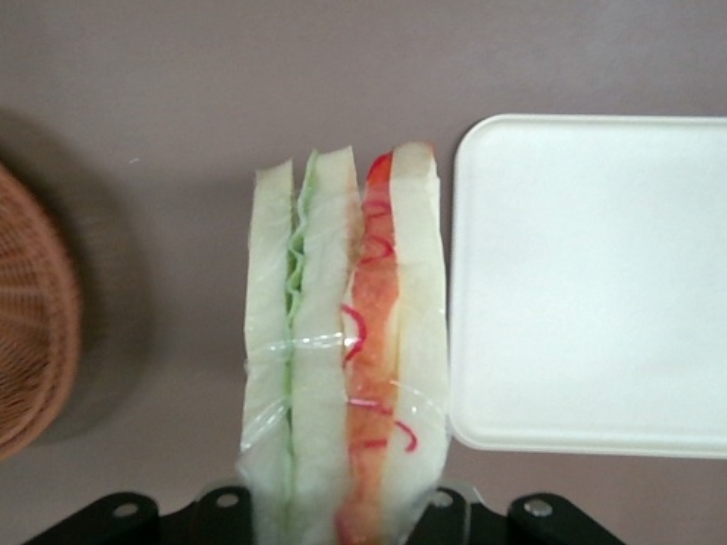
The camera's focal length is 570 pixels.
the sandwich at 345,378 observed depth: 127 mm
